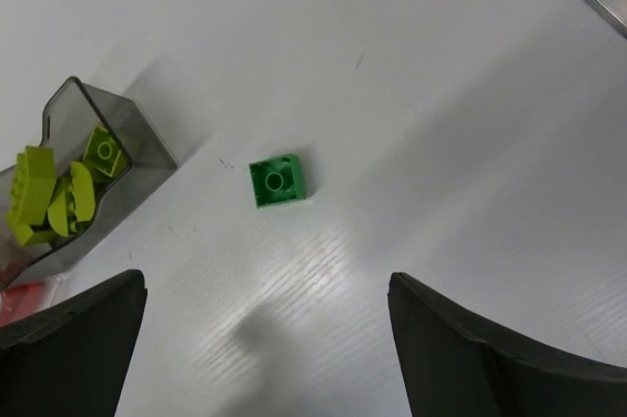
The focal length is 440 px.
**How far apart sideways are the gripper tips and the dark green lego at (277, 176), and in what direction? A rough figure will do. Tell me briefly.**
About 2 millimetres right, I think.

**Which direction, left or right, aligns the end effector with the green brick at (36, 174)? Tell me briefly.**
My answer: left.

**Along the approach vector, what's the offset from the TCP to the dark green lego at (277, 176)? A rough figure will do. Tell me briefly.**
143 millimetres more.

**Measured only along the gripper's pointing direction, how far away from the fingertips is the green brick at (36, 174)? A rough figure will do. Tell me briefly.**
151 millimetres from the fingertips.

